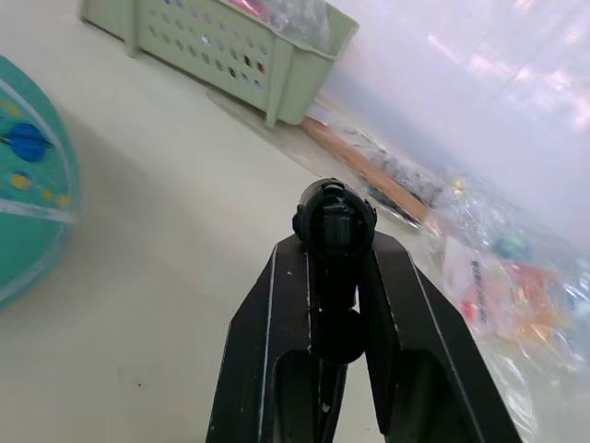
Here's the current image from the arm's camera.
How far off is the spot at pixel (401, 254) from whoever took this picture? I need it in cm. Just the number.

7.9

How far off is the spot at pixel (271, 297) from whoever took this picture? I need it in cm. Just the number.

6.8

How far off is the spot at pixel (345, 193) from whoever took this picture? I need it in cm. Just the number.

8.3

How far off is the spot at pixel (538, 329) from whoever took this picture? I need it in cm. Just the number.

45.0

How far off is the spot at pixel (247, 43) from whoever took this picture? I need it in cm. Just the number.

43.1

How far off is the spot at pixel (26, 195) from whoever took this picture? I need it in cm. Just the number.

20.2

